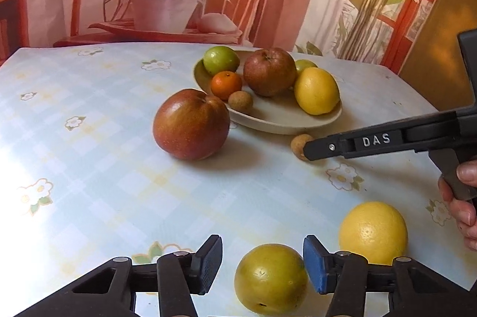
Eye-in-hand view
Camera depth of the green apple at (x=218, y=58) relative to the red-brown apple at (x=192, y=123): farther.
The way the green apple at (x=218, y=58) must go, vertically in the frame, to land at the beige plate at (x=277, y=114) is down.
The red-brown apple at (x=192, y=123) reaches the beige plate at (x=277, y=114) after moving, by the camera's directions, 0.075 meters to the right, 0.032 meters up and 0.114 meters forward.
